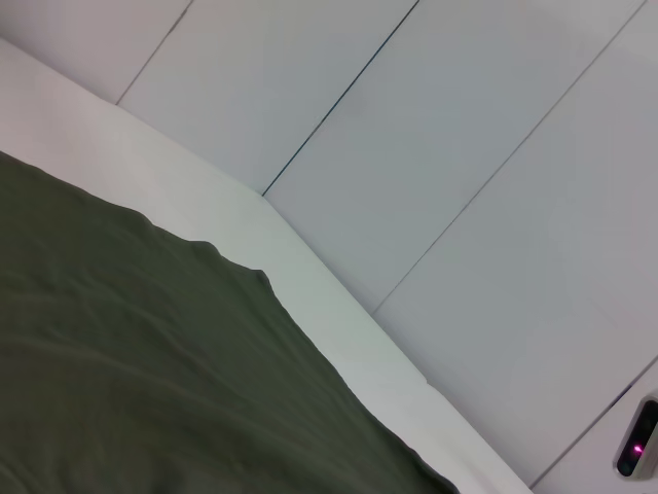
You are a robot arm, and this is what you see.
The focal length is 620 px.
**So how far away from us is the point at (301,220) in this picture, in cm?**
~126.0 cm

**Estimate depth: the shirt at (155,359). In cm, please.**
~41.9 cm

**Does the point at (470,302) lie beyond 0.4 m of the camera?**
yes

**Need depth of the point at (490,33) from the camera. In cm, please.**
~112.4 cm

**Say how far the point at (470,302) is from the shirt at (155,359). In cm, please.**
~70.3 cm

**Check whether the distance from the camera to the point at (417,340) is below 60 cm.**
no

